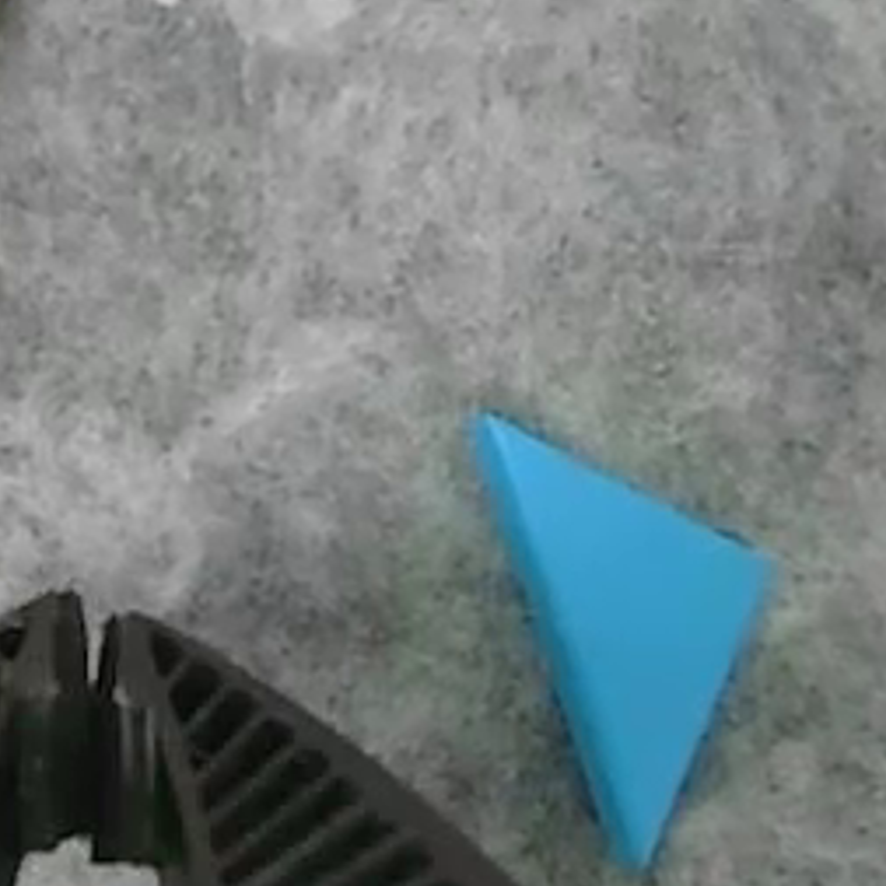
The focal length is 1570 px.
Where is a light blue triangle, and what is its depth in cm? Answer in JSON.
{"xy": [621, 607], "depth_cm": 16.3}
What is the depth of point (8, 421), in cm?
15.9
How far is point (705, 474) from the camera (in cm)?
17.2
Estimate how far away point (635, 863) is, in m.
0.162
